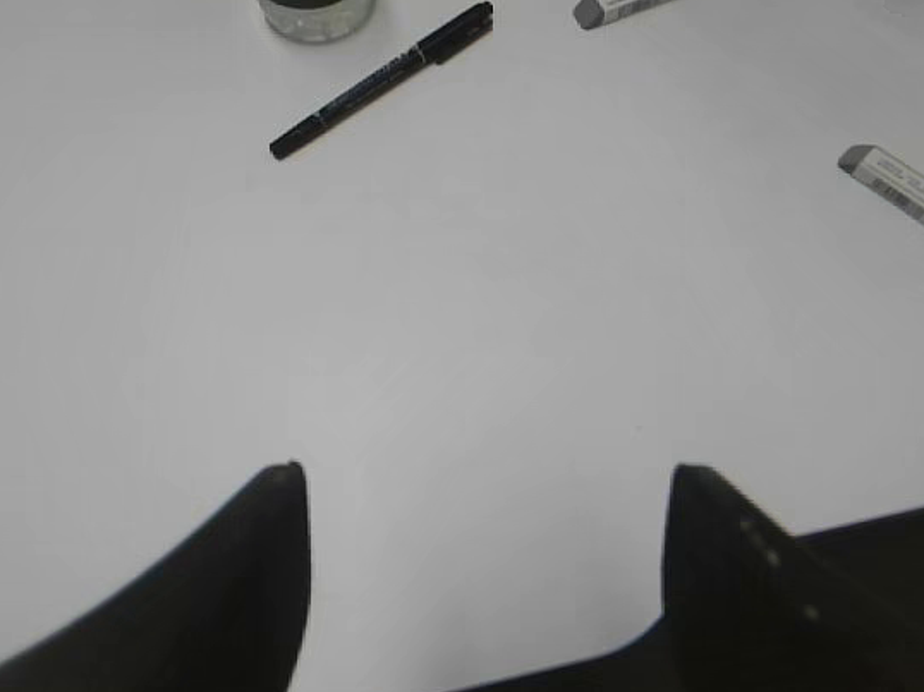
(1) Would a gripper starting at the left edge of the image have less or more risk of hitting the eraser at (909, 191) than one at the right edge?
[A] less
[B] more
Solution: A
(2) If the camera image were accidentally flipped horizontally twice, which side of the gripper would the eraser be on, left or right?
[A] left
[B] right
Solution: B
